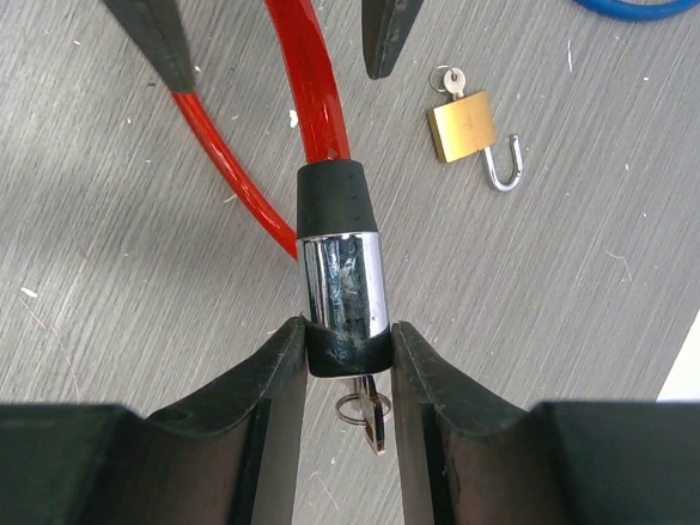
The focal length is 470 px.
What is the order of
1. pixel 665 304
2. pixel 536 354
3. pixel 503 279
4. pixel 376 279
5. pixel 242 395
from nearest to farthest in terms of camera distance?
1. pixel 242 395
2. pixel 376 279
3. pixel 503 279
4. pixel 536 354
5. pixel 665 304

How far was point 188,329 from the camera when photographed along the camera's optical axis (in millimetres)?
302

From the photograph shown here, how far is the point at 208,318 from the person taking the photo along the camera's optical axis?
30.6 cm

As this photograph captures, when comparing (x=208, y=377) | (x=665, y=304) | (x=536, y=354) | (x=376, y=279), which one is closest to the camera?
(x=376, y=279)

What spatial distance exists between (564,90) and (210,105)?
0.28 metres

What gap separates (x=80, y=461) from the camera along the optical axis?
0.104 feet

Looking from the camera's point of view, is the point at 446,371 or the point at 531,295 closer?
the point at 446,371

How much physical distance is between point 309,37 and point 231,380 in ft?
0.31

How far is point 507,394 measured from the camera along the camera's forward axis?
429 mm

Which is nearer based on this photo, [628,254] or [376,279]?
[376,279]

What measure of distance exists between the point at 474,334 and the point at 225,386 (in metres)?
0.34

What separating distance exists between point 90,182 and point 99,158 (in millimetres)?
14

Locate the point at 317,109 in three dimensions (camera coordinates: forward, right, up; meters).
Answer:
(0.132, -0.009, 0.043)

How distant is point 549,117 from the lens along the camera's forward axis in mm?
385

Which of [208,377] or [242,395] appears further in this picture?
[208,377]

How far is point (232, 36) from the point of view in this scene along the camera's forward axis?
0.28m

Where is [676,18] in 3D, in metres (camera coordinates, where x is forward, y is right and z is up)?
(0.420, 0.294, 0.220)

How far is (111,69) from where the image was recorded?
259 millimetres

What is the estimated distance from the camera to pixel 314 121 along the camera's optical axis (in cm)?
13.3

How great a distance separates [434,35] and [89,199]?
9.82 inches

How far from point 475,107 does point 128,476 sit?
345 millimetres

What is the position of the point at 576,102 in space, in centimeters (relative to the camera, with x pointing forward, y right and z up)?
(39.3, 19.0, 13.5)

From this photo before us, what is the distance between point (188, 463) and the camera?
0.104ft
